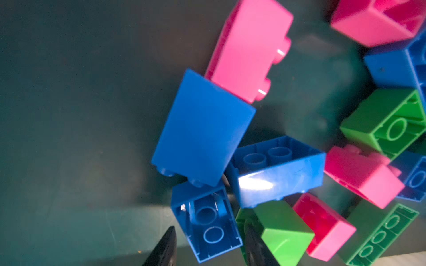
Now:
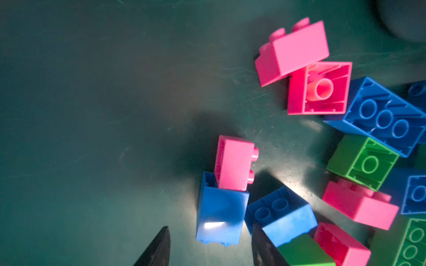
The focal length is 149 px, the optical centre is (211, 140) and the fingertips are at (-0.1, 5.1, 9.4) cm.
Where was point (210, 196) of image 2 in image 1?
[192, 92]
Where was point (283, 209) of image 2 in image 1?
[284, 156]
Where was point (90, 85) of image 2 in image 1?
out of view
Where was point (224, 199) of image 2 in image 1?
[215, 108]
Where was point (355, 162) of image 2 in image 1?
[386, 119]
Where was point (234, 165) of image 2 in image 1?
[247, 49]
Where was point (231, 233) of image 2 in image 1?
[211, 168]
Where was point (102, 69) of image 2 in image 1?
out of view
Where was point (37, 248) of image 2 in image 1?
out of view
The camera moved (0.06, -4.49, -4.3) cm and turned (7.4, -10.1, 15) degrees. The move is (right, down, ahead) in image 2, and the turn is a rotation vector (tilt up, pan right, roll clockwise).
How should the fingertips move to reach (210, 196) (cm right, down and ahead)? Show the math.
In image 1: (192, 92)
Lens distortion: small
Without the rotation = (192, 92) rotated by (-7.4, 10.1, -15) degrees = (209, 116)
Parallax in y = 116 - 196 = -80 px
Pixels from centre = 116 - 140 = -24 px
Depth = (focal length * move down - pixels from centre * move ahead) / parallax = (149 * (-4.49) - (-24) * (-4.3)) / (-80) = (-669.01 - 103.2) / (-80) = -772.21 / (-80) = 9.7 cm
Right of the camera ~ 0.0 cm
Down from the camera ~ 3.4 cm
Offset = (right, down, depth) - fingertips = (0.0, 3.4, 9.7) - (-0.1, 5.1, 9.4) = (0.1, -1.7, 0.3) cm
Would the fingertips close on that exact spot? maybe
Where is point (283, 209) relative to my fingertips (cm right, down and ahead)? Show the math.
In image 1: (284, 156)
Lens distortion: small
Without the rotation = (284, 156) rotated by (-7.4, 10.1, -15) degrees = (326, 153)
Parallax in y = 153 - 209 = -56 px
Pixels from centre = 153 - 140 = 13 px
Depth = (focal length * move down - pixels from centre * move ahead) / parallax = (149 * (-4.49) - 13 * (-4.3)) / (-56) = (-669.01 - (-55.9)) / (-56) = -613.11 / (-56) = 10.9 cm
Right of the camera ~ 5.3 cm
Down from the camera ~ 4.7 cm
Offset = (right, down, depth) - fingertips = (5.3, 4.7, 10.9) - (-0.1, 5.1, 9.4) = (5.4, -0.4, 1.5) cm
Would the fingertips close on that exact spot? no
